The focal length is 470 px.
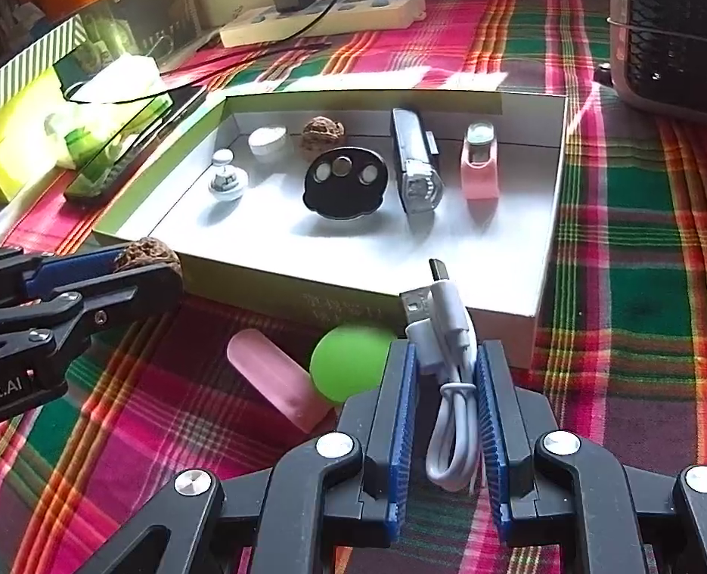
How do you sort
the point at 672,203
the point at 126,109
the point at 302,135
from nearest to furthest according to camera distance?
the point at 672,203
the point at 302,135
the point at 126,109

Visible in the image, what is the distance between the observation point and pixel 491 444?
0.083 m

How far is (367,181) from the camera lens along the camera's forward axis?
0.238 meters

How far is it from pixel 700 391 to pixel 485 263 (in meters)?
0.110

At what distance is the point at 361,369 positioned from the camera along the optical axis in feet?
0.507

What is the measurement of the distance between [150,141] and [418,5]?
0.315 m

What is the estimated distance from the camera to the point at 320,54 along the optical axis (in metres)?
0.425

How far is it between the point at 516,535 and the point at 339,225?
197 millimetres

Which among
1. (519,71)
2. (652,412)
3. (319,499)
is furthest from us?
(519,71)

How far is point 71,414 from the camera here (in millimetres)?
213

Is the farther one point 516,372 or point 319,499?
point 516,372

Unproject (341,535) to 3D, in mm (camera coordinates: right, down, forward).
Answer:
(-4, 42, 70)

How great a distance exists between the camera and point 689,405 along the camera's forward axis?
5.35 inches

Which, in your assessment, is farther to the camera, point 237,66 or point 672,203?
point 237,66

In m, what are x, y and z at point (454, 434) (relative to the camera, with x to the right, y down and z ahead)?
(0.023, 0.036, 0.107)

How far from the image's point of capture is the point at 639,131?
9.34 inches

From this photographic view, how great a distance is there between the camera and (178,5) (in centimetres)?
57.3

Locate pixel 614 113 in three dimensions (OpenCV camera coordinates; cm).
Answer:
(16.8, -11.2, 25.4)

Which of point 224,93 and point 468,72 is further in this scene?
point 224,93

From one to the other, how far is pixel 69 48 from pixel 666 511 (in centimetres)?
64.5

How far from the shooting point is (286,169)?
0.294 metres

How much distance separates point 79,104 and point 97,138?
0.152 ft

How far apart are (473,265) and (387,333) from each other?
0.066m
